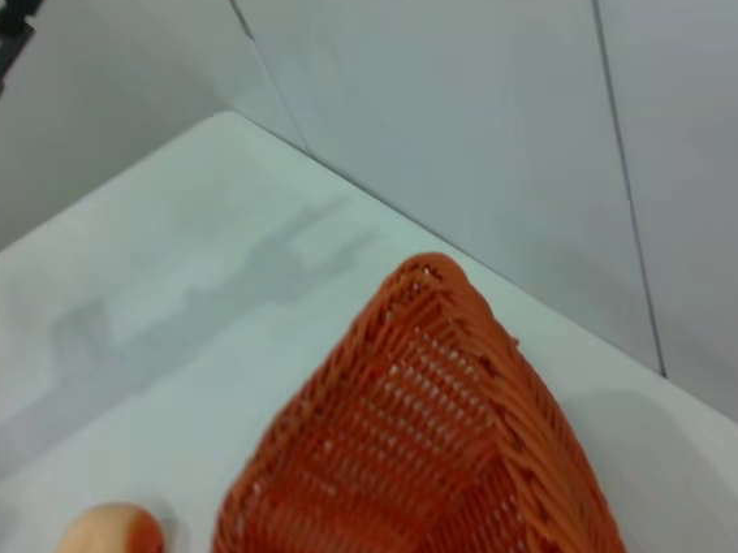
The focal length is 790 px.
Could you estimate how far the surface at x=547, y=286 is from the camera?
47.9 cm
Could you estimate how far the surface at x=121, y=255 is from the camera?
74.0 cm
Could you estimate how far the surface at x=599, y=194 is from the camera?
37.3 cm
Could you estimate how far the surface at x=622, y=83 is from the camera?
31.1 cm
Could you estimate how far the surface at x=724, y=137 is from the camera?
28.5 cm
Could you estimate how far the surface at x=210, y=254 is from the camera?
68.5 cm
